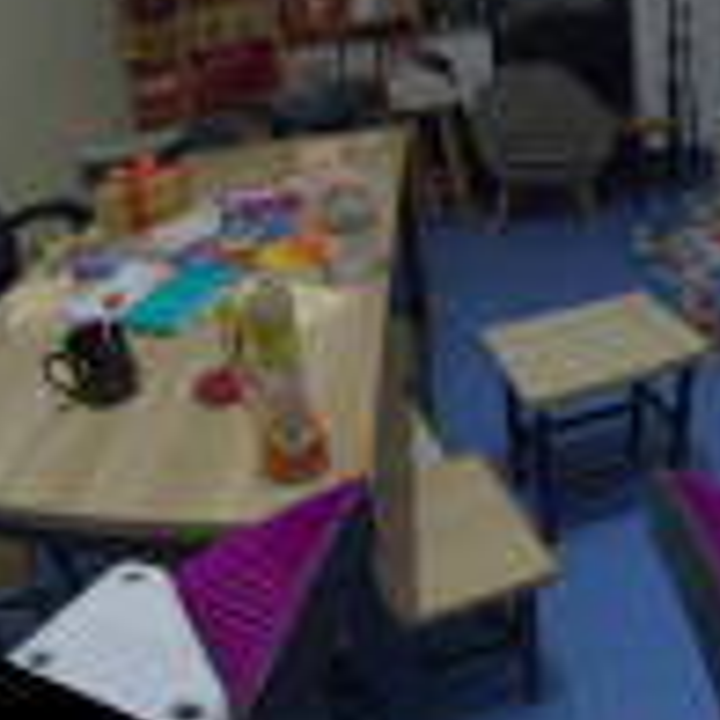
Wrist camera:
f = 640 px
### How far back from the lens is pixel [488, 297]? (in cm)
approx. 259.3 centimetres

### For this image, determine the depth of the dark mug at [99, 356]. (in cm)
approx. 73.3 centimetres

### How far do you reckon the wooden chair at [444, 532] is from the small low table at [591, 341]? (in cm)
approx. 59.6 centimetres

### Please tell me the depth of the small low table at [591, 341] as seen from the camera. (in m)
approx. 1.288 metres

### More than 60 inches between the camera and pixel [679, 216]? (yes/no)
yes

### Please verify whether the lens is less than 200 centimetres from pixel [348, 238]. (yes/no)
yes

